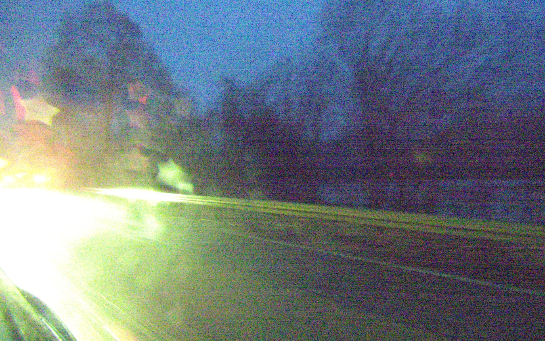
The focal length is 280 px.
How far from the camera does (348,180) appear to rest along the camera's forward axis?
25.8 metres

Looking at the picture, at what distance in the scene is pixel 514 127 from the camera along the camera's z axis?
21.0 m

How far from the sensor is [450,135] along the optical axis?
979 inches

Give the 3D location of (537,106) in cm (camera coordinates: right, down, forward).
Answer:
(2088, -471, 2197)

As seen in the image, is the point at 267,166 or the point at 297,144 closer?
the point at 297,144

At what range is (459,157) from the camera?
23700mm

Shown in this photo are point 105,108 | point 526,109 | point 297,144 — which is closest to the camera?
point 526,109

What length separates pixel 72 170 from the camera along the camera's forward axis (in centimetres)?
3704

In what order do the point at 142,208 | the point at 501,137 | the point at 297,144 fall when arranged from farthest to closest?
the point at 297,144 → the point at 501,137 → the point at 142,208

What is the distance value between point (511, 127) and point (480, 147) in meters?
2.41

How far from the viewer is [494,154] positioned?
24.9 m

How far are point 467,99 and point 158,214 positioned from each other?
26.4m

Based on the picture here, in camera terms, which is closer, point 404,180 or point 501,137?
point 501,137

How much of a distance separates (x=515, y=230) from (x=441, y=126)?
25.8 meters

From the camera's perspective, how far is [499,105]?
23.4 meters

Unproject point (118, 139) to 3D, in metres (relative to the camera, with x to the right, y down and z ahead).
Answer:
(-13.47, -2.66, 25.41)

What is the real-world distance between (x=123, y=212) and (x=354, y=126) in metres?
23.9

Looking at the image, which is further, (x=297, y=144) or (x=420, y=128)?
(x=297, y=144)

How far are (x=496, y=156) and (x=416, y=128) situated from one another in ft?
24.2

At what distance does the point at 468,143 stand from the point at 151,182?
223ft

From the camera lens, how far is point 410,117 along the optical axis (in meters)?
26.7

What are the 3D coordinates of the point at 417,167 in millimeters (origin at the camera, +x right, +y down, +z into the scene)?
(13621, -197, 25870)

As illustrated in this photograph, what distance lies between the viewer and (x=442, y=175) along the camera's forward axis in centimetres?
2461
